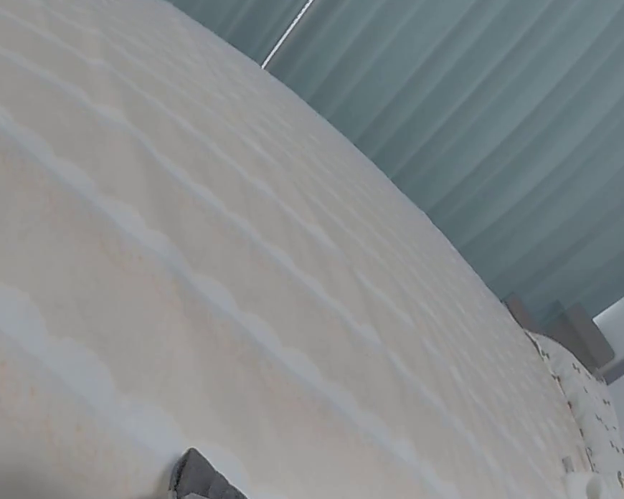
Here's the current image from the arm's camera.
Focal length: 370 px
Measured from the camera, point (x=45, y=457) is 66 mm away.
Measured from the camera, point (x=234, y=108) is 428 mm away.
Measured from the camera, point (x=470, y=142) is 1352 mm away.
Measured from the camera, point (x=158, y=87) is 307 mm away.
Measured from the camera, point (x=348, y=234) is 386 mm away.
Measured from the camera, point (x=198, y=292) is 157 mm away.
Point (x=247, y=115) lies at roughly 447 mm from the camera.
